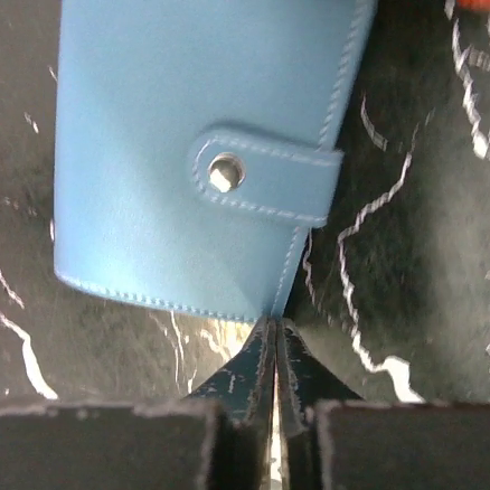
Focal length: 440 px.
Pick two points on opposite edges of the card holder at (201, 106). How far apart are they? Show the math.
True size ≈ 8.4 cm
Edge pixels: (56, 150), (340, 162)
Apparent size = √((340 - 56)² + (162 - 150)²) = 284 px
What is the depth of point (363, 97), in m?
0.128
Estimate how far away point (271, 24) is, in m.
0.111
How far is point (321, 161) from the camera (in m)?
0.123
